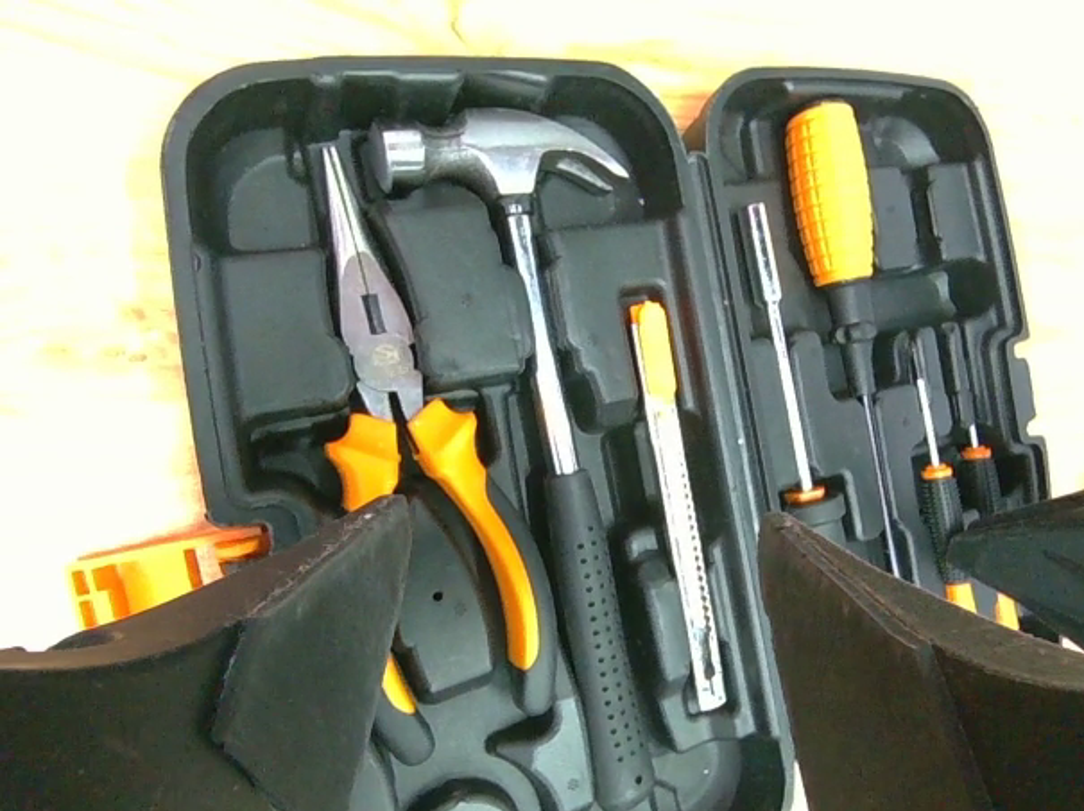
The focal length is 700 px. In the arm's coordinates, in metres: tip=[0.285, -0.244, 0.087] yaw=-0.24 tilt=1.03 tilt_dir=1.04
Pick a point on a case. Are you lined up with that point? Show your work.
Case: at (504, 788)
Where the gripper would land if it went straight down: (505, 516)
Gap right in the image ≈ 0.009 m
Gap up in the image ≈ -0.081 m
Image right, in the arm's axes = (cos(yaw), sin(yaw)) = (cos(-0.24), sin(-0.24)) = (0.971, -0.238)
Image up, in the arm's axes = (-sin(yaw), cos(yaw)) = (0.238, 0.971)
Move = gap right × image right + gap up × image up = 0.009 × (0.971, -0.238) + (-0.081) × (0.238, 0.971) = (-0.011, -0.081) m
Target = tip + move = (0.285, -0.244) + (-0.011, -0.081) = (0.274, -0.325) m
Length of the move = √((-0.011)² + (-0.081)²) = 0.082 m
Lined up (within 0.02 m)? 0.082 ≥ 0.02, so no
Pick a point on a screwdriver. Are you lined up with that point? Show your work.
Screwdriver: at (821, 135)
Where the gripper would land if it went straight down: (505, 516)
Gap right in the image ≈ 0.108 m
Gap up in the image ≈ 0.135 m
Image right, in the arm's axes = (cos(yaw), sin(yaw)) = (cos(-0.24), sin(-0.24)) = (0.971, -0.238)
Image up, in the arm's axes = (-sin(yaw), cos(yaw)) = (0.238, 0.971)
Move = gap right × image right + gap up × image up = 0.108 × (0.971, -0.238) + 0.135 × (0.238, 0.971) = (0.137, 0.105) m
Target = tip + move = (0.285, -0.244) + (0.137, 0.105) = (0.422, -0.139) m
Length of the move = √(0.137² + 0.105²) = 0.173 m
Lined up (within 0.02 m)? 0.173 ≥ 0.02, so no
